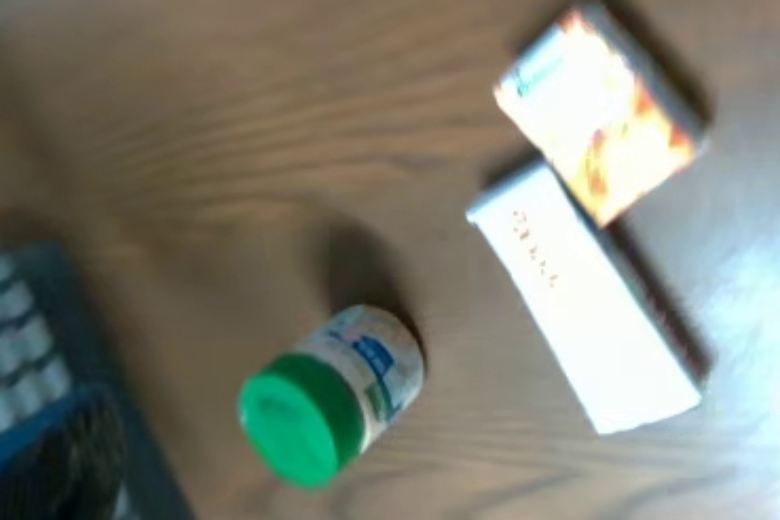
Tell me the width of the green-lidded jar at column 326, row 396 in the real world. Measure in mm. about 61 mm
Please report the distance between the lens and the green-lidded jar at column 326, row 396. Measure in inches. about 13.3 in
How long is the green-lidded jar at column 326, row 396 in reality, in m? about 0.099 m
